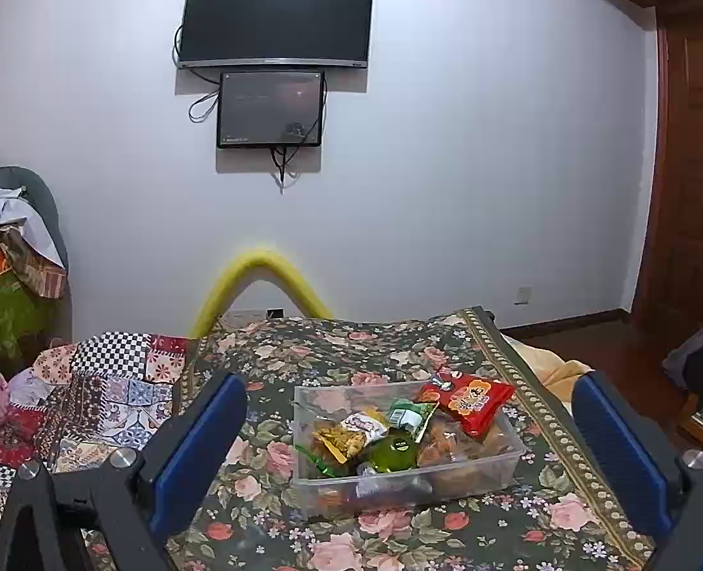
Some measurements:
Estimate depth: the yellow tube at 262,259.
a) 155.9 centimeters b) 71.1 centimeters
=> a
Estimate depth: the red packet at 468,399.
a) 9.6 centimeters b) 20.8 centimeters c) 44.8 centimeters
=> c
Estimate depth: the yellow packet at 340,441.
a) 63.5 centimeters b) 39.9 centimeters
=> b
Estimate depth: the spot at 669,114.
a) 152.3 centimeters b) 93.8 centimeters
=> a
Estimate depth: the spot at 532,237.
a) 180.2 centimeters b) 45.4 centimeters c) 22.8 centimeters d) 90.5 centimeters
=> a
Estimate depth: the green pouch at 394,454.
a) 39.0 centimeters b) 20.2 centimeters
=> a
